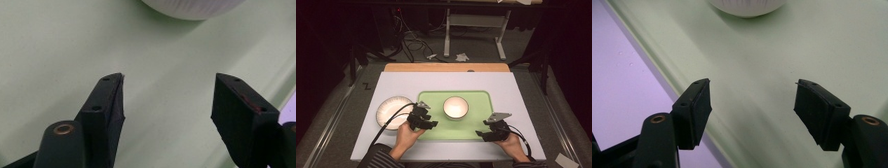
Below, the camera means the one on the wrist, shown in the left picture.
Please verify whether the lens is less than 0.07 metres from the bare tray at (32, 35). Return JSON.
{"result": false}
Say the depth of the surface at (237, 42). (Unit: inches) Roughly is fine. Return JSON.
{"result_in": 8}
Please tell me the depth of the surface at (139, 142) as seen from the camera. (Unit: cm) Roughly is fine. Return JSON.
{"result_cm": 15}
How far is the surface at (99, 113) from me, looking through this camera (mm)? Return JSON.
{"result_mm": 73}
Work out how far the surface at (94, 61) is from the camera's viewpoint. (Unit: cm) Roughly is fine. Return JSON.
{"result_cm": 16}
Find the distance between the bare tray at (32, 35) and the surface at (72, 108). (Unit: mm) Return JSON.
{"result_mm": 61}
